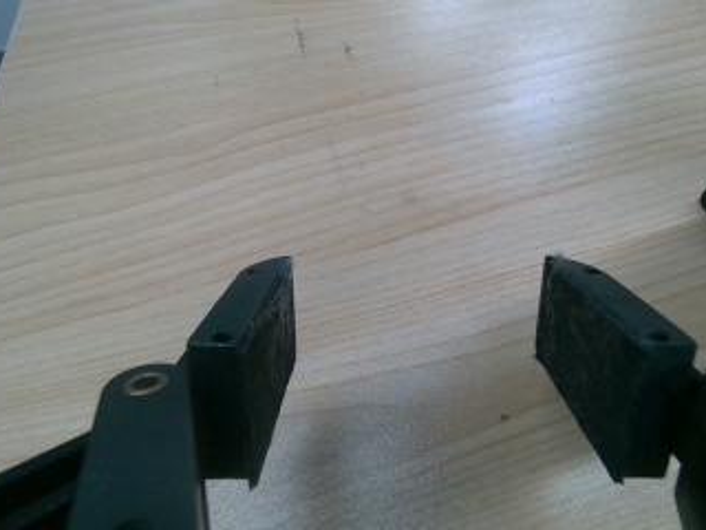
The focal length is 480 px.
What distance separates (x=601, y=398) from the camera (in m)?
0.080

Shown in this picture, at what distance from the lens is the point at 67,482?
0.064 m

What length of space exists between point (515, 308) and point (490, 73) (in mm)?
120

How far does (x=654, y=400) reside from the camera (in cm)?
6.9

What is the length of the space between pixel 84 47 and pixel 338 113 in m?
0.151

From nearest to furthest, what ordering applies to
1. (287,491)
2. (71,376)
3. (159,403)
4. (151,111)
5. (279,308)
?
(159,403)
(279,308)
(287,491)
(71,376)
(151,111)

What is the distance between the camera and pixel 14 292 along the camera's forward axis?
16.4cm

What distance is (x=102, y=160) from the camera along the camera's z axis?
0.199 metres

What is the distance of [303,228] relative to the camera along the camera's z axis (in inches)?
6.64

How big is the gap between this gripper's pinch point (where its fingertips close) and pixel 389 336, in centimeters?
3.2

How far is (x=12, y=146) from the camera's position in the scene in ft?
0.688

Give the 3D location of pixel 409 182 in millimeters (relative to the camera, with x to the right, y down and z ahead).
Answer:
(21, -31, 177)

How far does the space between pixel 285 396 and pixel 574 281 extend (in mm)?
82

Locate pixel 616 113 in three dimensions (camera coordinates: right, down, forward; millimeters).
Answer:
(107, -61, 189)

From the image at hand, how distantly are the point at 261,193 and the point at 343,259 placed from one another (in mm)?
45

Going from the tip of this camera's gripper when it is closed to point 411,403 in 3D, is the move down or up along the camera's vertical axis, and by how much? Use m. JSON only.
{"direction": "down", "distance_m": 0.030}

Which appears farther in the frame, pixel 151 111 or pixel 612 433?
pixel 151 111

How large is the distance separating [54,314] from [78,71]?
0.474 ft

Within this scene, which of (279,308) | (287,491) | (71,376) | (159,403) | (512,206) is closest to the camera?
(159,403)

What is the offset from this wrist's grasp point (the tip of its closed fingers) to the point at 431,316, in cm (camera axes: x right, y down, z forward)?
(1.0, 0.8, 3.0)

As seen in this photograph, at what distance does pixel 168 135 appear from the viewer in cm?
20.5

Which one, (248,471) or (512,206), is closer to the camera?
(248,471)

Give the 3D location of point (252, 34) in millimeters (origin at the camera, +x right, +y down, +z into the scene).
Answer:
(-51, -118, 247)

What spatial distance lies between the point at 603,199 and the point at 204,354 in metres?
0.148

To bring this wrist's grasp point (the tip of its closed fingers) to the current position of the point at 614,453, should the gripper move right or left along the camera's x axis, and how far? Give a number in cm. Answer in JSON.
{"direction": "right", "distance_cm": 2.9}

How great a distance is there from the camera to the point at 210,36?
0.249 metres
